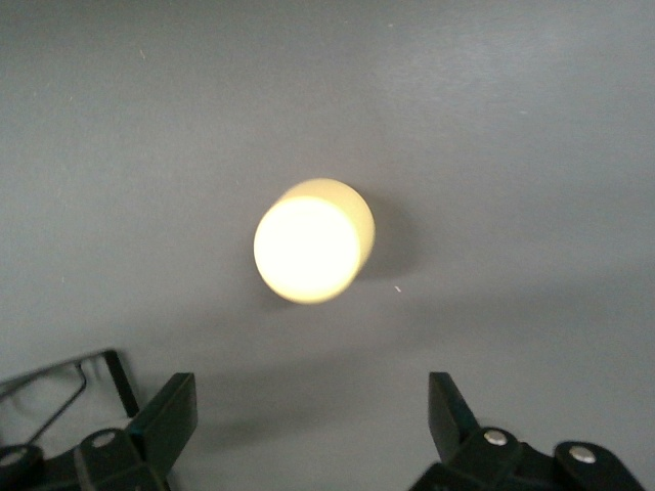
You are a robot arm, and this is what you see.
The point at (316, 289) closer than 500 mm to the lens? yes
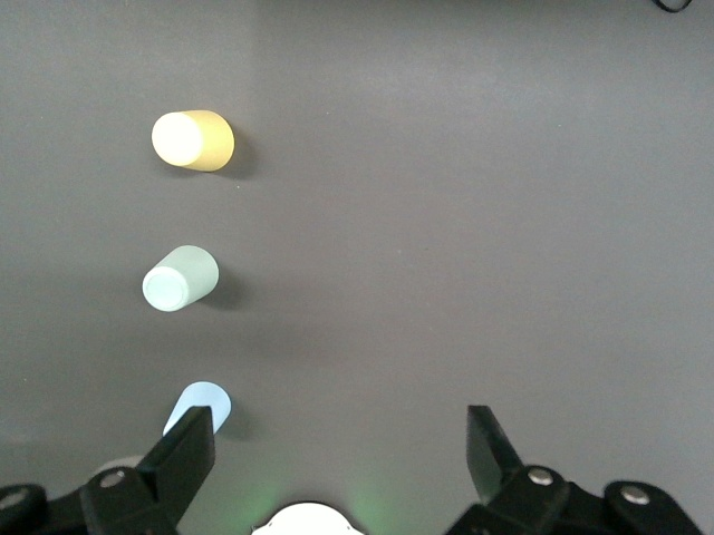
The point at (503, 313) closer than 1000 mm to the lens? yes
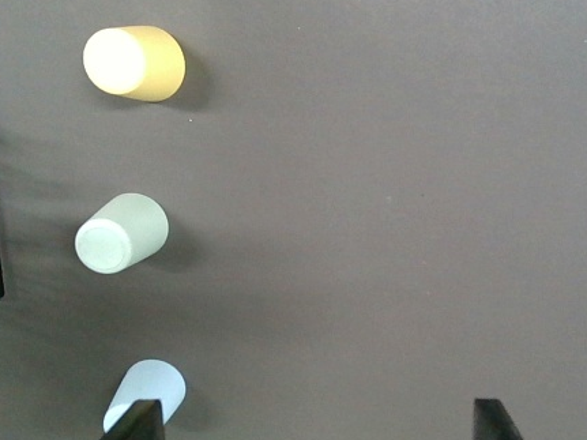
The point at (431, 100) closer than 300 mm to the lens? no
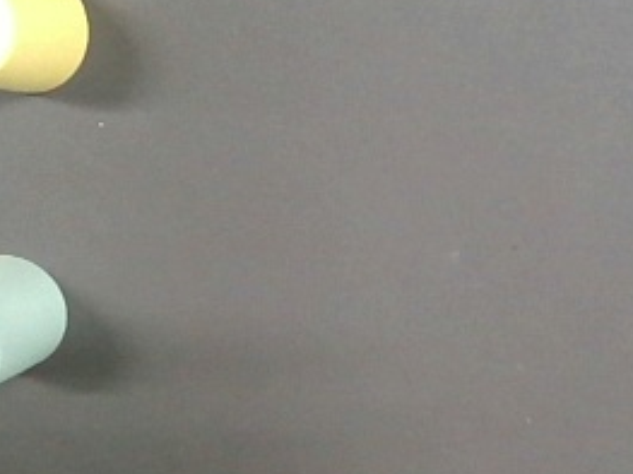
The point at (391, 297) closer than 300 mm to the lens? no
